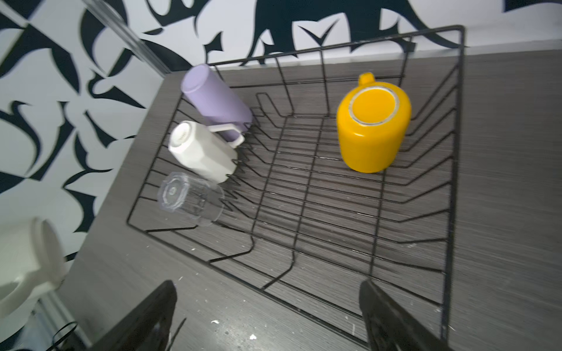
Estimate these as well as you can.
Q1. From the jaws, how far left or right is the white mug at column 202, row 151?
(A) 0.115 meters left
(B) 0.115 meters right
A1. (A) 0.115 meters left

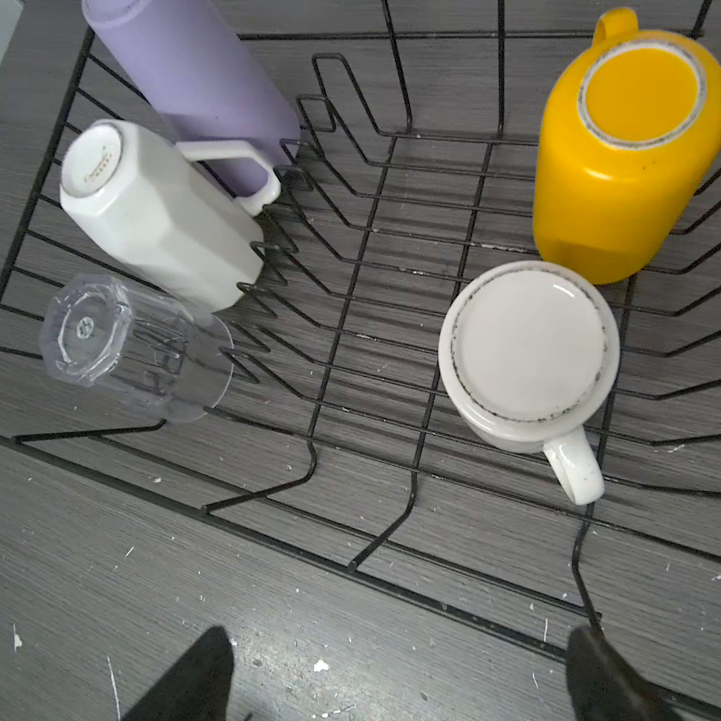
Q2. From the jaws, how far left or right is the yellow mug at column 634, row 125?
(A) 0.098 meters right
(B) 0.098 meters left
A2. (A) 0.098 meters right

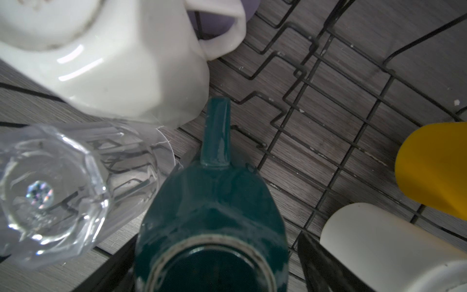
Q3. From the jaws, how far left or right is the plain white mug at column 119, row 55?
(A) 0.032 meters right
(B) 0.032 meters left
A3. (B) 0.032 meters left

